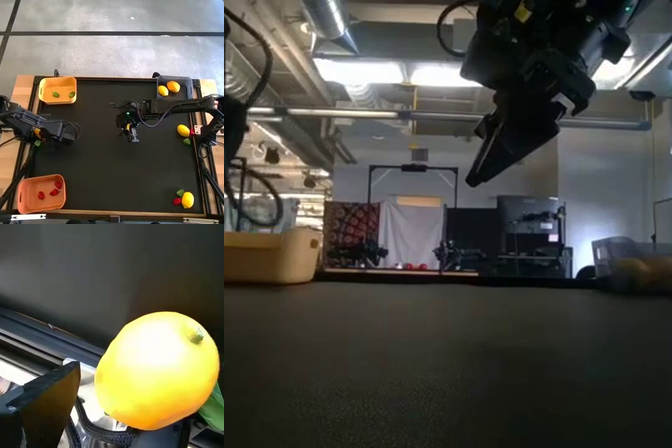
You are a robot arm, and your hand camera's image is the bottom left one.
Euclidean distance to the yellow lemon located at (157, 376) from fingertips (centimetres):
2.3
